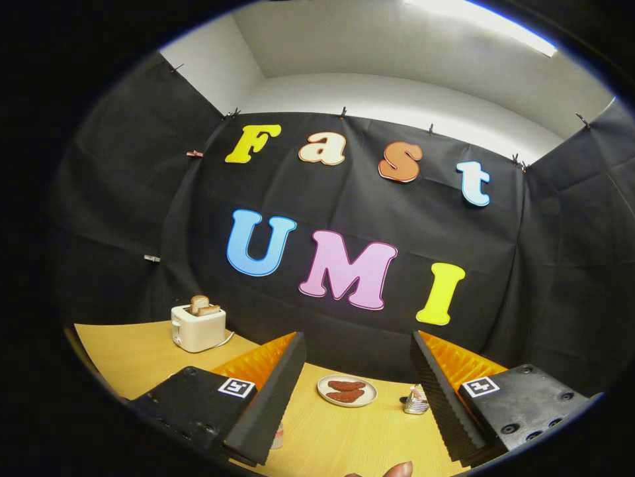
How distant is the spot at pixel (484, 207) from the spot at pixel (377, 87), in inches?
44.8 inches.
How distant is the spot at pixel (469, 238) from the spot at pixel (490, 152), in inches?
24.1 inches.
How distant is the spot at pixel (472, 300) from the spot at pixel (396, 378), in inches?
19.8 inches.
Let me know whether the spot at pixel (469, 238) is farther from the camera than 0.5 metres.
Yes.
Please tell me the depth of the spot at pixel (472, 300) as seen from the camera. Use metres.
0.686 metres.
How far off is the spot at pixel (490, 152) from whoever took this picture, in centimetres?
79.5 centimetres.
